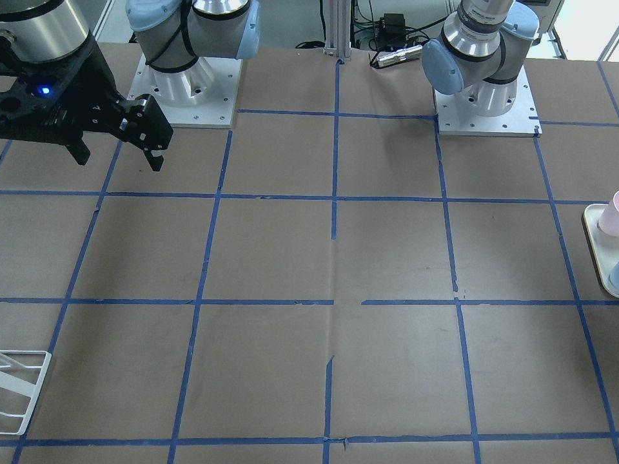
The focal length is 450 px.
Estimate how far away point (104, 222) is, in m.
0.91
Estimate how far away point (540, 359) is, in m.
0.82
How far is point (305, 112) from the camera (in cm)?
109.3
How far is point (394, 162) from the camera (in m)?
1.03
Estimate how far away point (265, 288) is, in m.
0.86
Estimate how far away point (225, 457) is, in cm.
71.5
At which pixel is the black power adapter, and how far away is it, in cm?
(394, 22), 225.9 cm
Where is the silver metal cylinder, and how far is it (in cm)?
(387, 59), 117.1 cm
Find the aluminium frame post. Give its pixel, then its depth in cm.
(338, 44), 116.0 cm
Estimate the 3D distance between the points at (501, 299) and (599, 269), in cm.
21.9
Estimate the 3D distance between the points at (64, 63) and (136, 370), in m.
0.55
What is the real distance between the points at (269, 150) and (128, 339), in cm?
48.9
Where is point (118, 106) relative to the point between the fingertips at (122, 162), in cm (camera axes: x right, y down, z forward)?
4.3, -4.5, -8.5
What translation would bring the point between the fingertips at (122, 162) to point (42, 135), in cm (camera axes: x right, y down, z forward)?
2.2, 0.4, -16.7
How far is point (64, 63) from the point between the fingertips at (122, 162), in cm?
17.4
